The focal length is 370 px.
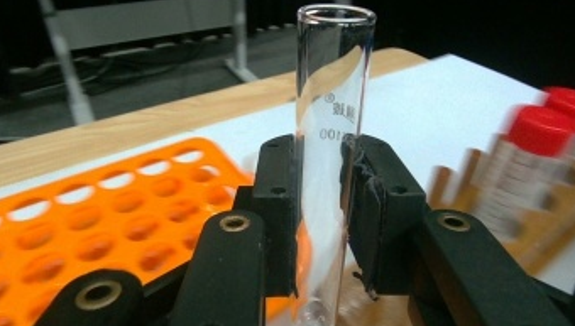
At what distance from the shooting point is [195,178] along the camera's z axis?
22.6cm

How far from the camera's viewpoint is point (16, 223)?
0.186m

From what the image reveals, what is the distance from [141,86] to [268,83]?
4.674ft

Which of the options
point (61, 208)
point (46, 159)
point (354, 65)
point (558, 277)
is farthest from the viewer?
point (46, 159)

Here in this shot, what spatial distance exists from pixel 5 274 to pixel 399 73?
17.42 inches

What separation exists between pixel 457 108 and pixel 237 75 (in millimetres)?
1527

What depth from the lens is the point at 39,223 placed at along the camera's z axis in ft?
0.612

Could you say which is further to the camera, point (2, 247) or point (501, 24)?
point (501, 24)

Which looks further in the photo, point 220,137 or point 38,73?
point 38,73

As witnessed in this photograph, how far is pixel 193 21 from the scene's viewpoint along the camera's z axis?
1641 millimetres

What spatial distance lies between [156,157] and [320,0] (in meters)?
2.494

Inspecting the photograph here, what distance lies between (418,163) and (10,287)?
11.46 inches

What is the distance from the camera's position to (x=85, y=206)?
0.648ft

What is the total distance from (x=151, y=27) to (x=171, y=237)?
159.7cm

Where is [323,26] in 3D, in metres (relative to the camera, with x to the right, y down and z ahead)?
(0.006, -0.023, 0.060)

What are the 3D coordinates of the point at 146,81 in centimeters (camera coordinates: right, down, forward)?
(-67.9, -39.1, 175.5)

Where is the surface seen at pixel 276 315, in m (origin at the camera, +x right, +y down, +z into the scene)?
(-0.006, 0.085, 0.206)

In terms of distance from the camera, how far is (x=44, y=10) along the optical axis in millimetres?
1272

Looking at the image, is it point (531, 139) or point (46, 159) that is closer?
point (531, 139)

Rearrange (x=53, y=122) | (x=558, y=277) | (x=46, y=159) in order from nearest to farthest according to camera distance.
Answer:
(x=558, y=277), (x=46, y=159), (x=53, y=122)

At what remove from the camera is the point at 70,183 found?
0.688 feet

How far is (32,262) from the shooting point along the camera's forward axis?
6.67 inches

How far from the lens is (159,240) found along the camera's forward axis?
0.597ft
